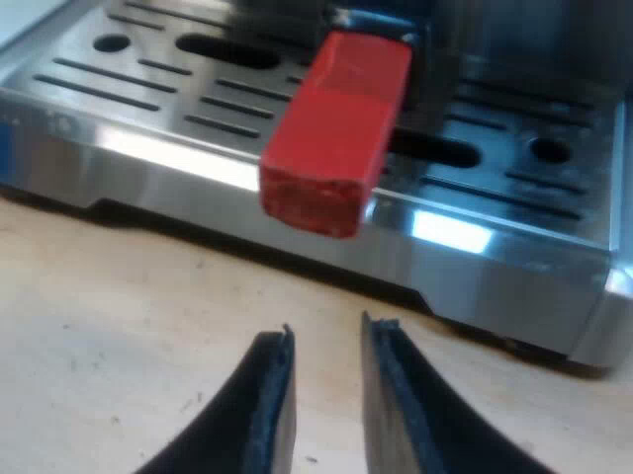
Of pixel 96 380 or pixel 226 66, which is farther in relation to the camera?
pixel 226 66

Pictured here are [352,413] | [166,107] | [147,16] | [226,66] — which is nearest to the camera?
[352,413]

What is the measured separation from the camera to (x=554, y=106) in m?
0.293

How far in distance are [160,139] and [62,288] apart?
82 mm

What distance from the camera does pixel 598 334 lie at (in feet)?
0.775

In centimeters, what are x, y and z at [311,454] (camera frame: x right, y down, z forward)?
(-0.5, 7.9, 23.0)

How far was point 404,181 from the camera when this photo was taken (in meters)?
0.253

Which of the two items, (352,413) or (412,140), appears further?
(412,140)

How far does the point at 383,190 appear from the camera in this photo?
9.83 inches

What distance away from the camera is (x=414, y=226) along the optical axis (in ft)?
0.794

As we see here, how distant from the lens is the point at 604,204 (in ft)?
0.812

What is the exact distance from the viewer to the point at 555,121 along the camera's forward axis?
28.5cm

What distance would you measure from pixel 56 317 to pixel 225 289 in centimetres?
7.3

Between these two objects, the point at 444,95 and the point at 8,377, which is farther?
the point at 444,95

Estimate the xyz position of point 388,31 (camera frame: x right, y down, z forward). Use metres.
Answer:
(0.015, -0.050, 0.141)

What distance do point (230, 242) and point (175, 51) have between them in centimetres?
10.1

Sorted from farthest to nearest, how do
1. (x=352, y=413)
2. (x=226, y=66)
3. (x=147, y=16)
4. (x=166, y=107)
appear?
(x=147, y=16) → (x=226, y=66) → (x=166, y=107) → (x=352, y=413)

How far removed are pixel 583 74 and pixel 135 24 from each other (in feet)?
0.768

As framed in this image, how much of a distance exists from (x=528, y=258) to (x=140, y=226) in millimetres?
185

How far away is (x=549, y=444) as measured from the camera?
23.9 cm

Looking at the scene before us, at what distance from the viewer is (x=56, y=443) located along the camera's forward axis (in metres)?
0.228

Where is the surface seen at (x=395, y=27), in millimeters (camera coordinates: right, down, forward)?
(16, -51, 141)

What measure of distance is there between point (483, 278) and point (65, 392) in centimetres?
17.2
